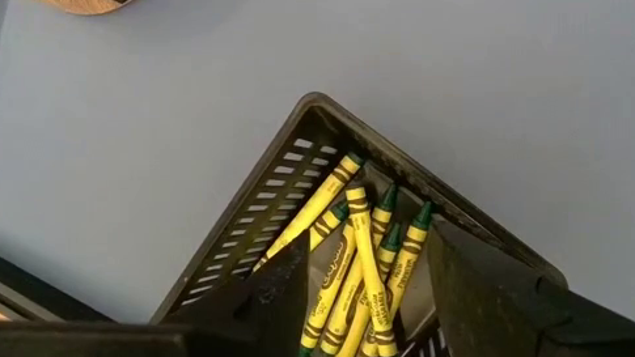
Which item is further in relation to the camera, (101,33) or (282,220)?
(101,33)

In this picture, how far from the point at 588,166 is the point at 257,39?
169 millimetres

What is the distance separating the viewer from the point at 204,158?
0.774ft

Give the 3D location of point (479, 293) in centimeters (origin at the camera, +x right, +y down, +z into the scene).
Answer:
(2.8, 2.0, 7.4)

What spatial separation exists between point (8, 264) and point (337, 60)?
0.258 metres

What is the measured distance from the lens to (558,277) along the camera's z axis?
5.14 inches

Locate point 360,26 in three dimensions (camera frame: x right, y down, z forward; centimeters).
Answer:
(2.1, -7.4, 20.6)

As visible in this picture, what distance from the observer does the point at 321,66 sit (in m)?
0.213

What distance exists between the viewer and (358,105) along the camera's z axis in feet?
0.685

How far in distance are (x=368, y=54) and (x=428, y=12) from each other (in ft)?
0.110

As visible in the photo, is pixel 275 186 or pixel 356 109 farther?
pixel 356 109

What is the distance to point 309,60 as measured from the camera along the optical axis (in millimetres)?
214

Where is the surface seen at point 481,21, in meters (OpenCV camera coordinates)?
(0.074, -0.071, 0.189)

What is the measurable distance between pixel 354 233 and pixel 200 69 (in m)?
0.124

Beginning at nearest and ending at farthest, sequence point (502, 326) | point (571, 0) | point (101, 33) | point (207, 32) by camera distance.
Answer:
point (502, 326)
point (571, 0)
point (207, 32)
point (101, 33)

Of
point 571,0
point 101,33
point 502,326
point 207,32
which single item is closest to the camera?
point 502,326

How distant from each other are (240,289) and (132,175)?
0.206 metres

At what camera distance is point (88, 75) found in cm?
25.6

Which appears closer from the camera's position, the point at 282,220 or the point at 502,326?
the point at 502,326

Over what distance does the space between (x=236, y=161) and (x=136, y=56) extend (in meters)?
0.088

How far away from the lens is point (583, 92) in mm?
179

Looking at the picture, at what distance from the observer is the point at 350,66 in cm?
20.8

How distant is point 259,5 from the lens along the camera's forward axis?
0.220 metres
